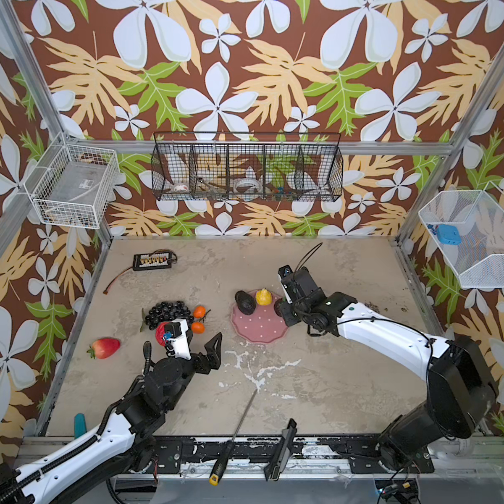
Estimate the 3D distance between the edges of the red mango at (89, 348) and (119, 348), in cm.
8.4
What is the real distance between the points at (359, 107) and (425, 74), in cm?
16.9
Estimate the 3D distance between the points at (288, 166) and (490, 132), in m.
0.548
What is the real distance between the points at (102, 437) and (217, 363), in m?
0.273
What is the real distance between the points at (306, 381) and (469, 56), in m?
0.946
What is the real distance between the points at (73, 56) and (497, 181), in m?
1.129
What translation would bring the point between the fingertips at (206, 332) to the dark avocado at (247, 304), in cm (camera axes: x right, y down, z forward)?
11.2, -5.4, 16.3
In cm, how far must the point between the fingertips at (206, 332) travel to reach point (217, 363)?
10.2
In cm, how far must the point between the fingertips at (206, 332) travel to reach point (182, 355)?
11.2
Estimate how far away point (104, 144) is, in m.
0.927
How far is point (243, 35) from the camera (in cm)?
73.3
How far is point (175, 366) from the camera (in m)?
0.614
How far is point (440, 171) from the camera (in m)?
1.008
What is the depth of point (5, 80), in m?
0.724
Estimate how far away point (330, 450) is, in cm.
76.9
